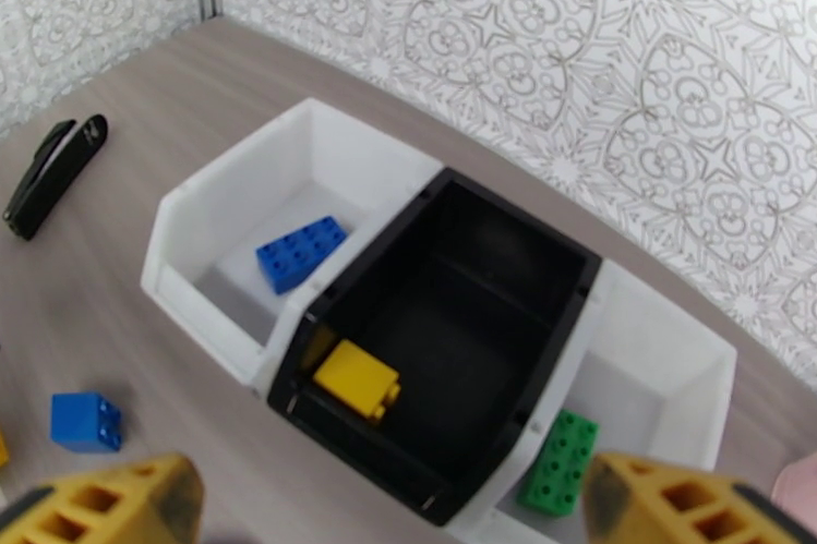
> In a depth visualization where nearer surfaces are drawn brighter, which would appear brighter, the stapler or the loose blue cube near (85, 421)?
the loose blue cube
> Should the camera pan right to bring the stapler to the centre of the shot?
no
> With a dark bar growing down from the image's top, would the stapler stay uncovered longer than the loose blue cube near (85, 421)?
no
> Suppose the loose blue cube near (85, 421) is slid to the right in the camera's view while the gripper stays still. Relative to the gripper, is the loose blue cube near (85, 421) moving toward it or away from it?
toward it
